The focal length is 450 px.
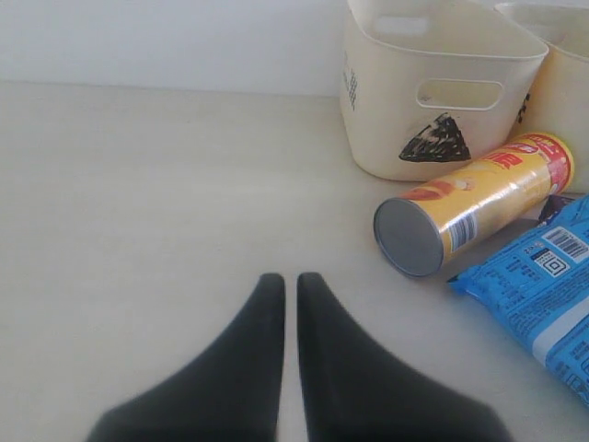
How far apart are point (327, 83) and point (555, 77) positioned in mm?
298

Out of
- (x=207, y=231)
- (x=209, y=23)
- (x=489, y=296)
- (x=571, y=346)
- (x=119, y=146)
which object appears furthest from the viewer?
(x=209, y=23)

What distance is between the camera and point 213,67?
63.1cm

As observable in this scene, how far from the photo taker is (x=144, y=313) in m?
0.325

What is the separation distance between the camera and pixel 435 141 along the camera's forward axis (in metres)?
0.443

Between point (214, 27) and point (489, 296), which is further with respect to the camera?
point (214, 27)

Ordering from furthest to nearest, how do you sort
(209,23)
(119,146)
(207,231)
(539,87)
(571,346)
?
1. (209,23)
2. (119,146)
3. (539,87)
4. (207,231)
5. (571,346)

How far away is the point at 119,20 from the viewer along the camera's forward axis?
0.588 m

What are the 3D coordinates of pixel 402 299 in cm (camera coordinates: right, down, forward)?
(8.6, 7.7, 35.4)

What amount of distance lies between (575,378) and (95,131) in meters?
0.509

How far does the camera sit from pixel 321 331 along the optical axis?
0.084 meters

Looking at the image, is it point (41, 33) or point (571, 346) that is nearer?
point (571, 346)

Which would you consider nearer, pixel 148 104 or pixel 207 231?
pixel 207 231

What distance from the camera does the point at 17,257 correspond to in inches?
14.18

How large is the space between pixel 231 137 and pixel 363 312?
0.952ft

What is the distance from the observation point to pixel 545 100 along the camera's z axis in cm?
45.5

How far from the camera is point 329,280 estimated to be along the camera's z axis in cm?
36.5

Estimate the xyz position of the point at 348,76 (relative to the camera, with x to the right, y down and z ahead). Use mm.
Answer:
(65, -145, 533)

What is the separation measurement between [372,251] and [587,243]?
0.514 ft

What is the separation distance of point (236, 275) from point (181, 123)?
27.3 centimetres

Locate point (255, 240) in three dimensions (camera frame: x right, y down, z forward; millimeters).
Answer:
(-33, 35, 397)

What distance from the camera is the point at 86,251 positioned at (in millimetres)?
371

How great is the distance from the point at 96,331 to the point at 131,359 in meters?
0.036
